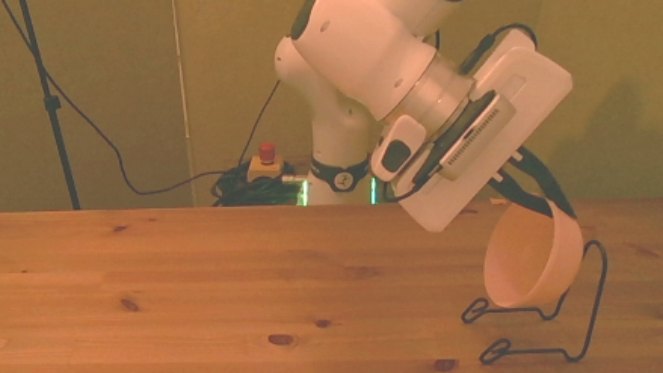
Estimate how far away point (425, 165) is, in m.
0.605
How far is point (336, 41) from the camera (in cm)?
55.8
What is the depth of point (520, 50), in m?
0.562
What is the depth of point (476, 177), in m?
0.604
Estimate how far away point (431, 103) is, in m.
0.563
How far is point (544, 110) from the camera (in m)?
0.576
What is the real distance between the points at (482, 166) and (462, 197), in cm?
3.5
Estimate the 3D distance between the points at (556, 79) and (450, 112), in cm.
10.5
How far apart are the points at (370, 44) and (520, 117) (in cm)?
16.4
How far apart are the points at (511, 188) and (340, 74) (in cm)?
21.0
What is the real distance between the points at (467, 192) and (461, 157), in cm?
3.7
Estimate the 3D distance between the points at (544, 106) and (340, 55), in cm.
20.3
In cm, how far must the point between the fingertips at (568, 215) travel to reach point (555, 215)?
2.1
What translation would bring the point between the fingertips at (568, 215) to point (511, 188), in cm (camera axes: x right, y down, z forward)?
-6.5, -2.7, -1.2
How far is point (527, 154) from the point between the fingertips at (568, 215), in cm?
8.3
